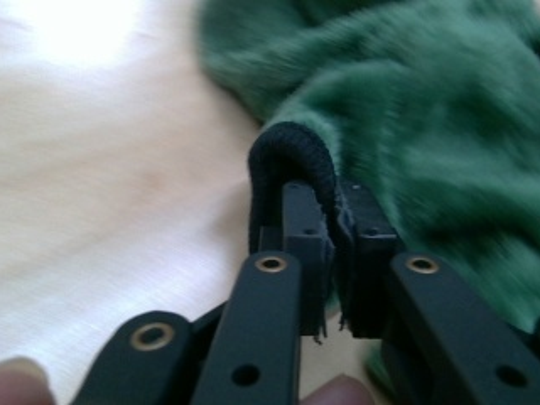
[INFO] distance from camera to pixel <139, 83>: 14.1 centimetres
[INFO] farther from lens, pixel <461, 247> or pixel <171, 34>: Pixel <171, 34>
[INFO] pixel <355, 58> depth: 10.9 centimetres
